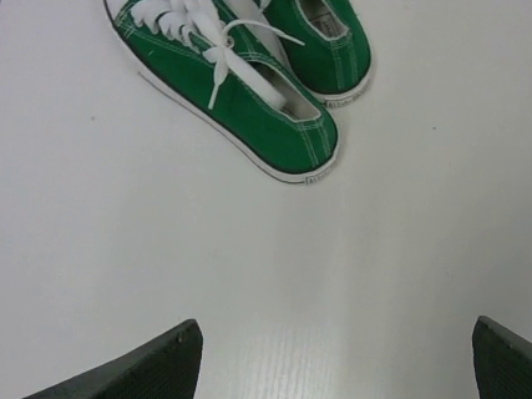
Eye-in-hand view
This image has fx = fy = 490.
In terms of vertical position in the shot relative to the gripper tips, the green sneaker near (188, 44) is further up.
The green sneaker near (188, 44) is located 0.289 m from the end effector's fingertips.
